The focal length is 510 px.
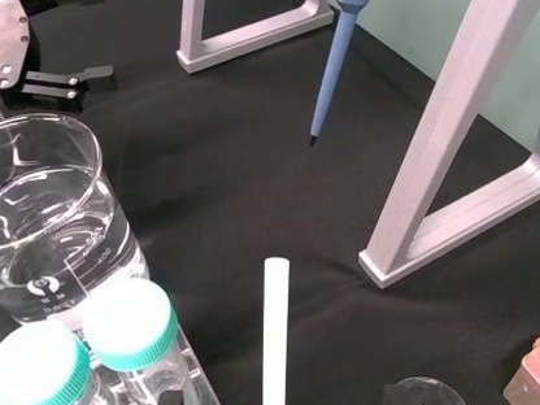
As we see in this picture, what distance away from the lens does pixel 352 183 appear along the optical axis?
38.7cm

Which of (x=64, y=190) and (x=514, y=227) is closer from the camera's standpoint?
(x=64, y=190)

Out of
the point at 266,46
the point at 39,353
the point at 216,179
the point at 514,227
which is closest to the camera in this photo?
the point at 39,353

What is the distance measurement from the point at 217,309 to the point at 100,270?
0.087 meters

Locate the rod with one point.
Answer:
[275,386]

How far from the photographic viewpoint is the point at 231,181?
39.7 cm

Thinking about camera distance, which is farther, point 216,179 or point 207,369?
point 216,179

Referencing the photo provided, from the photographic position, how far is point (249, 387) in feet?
0.957

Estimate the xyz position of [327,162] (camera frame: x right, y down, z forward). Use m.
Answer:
(0.045, -0.031, 0.403)

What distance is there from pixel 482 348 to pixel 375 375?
0.065 meters

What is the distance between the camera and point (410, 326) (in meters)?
0.310

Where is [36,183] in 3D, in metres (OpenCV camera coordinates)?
(-0.135, -0.011, 0.292)

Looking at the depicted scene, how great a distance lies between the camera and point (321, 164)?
1.321 ft

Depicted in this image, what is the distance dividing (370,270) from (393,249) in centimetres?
3.0

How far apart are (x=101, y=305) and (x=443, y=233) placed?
229mm

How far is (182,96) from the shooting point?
467 mm

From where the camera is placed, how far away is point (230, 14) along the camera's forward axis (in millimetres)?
555

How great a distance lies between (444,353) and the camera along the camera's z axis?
29.7 centimetres
